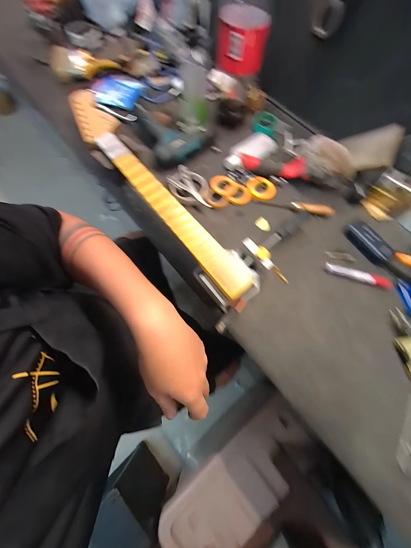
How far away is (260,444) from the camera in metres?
0.642

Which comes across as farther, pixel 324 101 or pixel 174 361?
pixel 324 101

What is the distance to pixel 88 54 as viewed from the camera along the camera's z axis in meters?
0.652

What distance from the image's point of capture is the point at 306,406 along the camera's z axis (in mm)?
344

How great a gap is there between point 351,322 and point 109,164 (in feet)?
2.053

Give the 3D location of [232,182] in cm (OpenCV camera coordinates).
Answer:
(6.9, -23.2, 49.6)

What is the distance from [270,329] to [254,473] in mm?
558

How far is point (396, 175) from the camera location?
0.452m

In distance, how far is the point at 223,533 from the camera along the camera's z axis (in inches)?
22.61

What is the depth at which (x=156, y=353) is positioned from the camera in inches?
9.36

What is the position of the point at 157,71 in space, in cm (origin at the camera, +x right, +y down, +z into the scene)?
(-15.5, -65.3, 63.1)

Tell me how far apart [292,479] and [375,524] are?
0.616ft

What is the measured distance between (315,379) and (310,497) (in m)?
0.478

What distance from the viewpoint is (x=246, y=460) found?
0.626 metres

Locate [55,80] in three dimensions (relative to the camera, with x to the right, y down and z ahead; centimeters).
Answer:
(-49.9, -64.3, 65.3)

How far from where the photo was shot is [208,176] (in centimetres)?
52.9

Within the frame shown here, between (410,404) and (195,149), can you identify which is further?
(195,149)

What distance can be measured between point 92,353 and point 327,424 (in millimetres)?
397

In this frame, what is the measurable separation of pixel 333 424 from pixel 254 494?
494 millimetres

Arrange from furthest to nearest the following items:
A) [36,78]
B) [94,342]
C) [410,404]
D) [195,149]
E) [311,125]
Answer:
[36,78], [311,125], [195,149], [410,404], [94,342]

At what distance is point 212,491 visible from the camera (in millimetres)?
598

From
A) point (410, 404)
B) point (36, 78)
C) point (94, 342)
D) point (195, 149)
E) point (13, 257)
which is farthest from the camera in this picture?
point (36, 78)
